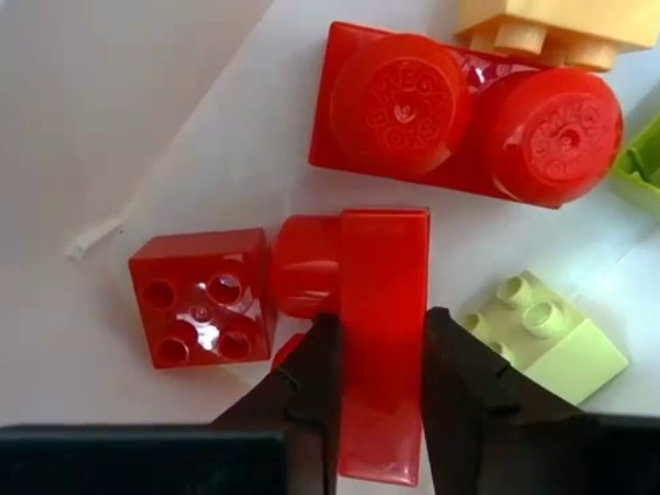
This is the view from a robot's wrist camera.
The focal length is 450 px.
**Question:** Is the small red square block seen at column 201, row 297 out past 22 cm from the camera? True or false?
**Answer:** False

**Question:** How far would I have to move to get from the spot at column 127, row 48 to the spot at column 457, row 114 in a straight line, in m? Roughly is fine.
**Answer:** Around 0.08 m

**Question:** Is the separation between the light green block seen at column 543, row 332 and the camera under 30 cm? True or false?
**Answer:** True

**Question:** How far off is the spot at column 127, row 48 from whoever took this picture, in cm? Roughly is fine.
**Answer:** Around 11 cm

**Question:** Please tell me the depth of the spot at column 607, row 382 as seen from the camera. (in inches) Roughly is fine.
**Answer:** Around 5 in

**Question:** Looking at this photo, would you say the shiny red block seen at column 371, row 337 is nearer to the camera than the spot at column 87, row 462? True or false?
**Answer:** False

